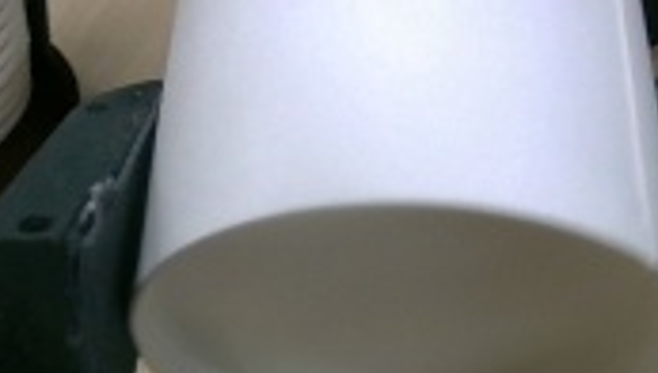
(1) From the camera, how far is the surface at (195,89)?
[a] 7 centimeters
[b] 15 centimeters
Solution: a
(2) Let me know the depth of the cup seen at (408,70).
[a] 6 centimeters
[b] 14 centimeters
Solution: a
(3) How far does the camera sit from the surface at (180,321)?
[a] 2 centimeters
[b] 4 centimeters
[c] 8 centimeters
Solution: c
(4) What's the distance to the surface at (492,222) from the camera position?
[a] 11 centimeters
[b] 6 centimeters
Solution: b
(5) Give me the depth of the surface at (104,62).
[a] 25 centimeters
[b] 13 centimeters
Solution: a
